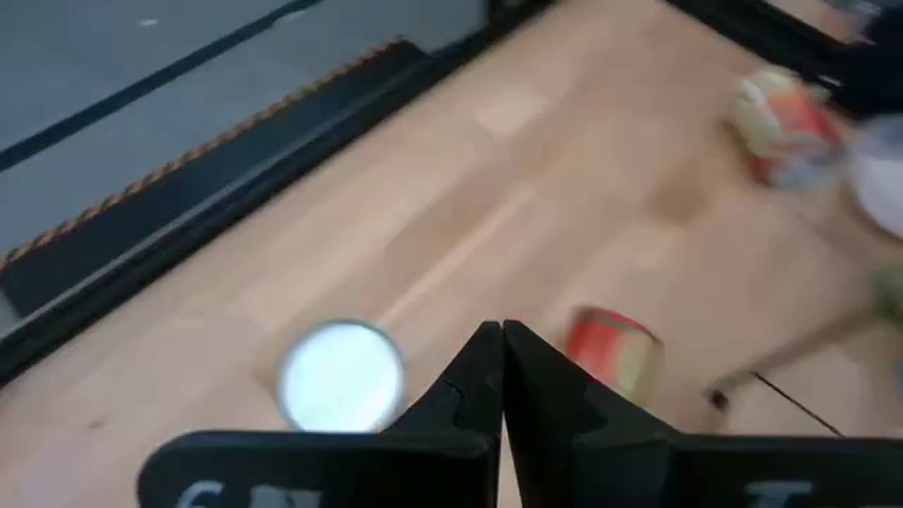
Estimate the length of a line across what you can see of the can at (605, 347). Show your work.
Physical size ≈ 6.4 cm
Edge pixels: (571, 330), (657, 373)
Size in the image = √((657 − 571)² + (373 − 330)²) = 96 px
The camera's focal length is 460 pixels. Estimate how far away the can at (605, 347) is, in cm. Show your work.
Distance from the camera = focal length × physical size / size in the image = 460 × 6.4 / 96 = 30.7 cm
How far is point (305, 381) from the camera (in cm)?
24.3
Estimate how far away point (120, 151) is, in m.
1.408
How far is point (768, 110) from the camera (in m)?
0.448
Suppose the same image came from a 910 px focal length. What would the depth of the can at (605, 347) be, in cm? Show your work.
Distance from the camera = focal length × physical size / size in the image = 910 × 6.4 / 96 = 60.7 cm
